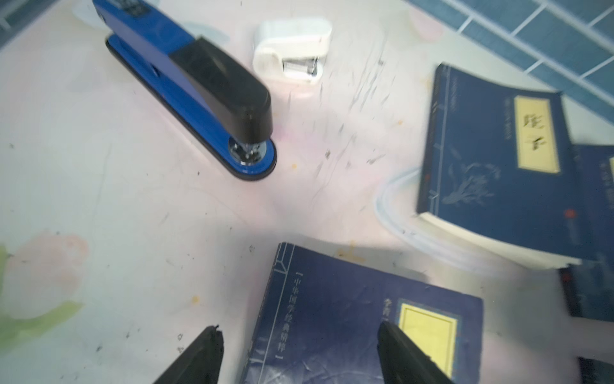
- With x increasing to the right across the image, is the x-coordinate of the dark blue book at pixel <499, 192> greater than that of the small white stapler at pixel <291, 42>?
(1) yes (2) no
- 1
- Pushed sideways the short way to the frame's border, which border does the dark blue book at pixel <499, 192> hit, right or left?
(1) right (2) left
- 1
